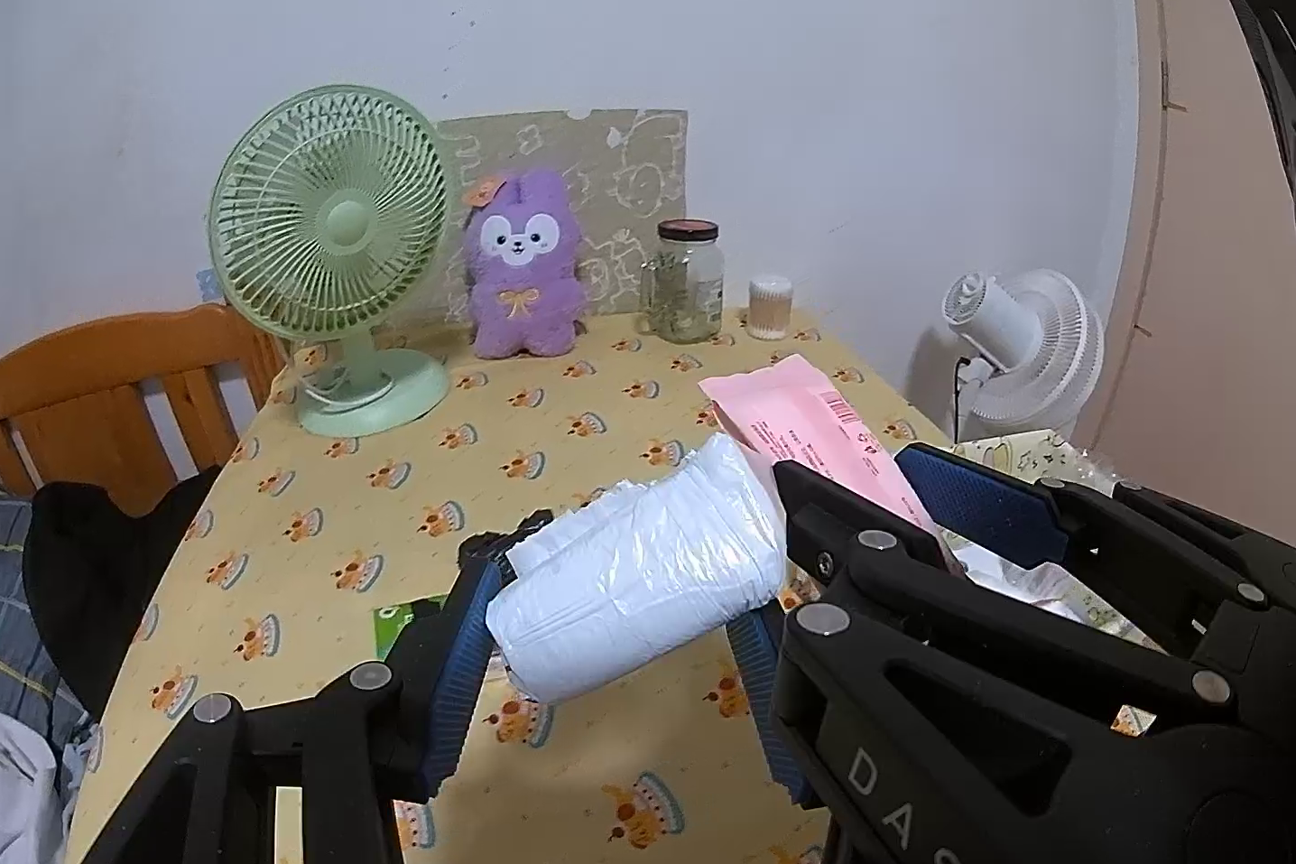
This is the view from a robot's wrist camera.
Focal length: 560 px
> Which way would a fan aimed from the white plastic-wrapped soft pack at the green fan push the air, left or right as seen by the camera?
Left
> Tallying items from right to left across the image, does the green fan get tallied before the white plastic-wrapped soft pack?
No
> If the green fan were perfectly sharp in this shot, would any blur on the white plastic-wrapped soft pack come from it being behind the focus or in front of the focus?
In front of the focus
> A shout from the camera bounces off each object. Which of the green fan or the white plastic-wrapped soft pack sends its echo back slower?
The green fan
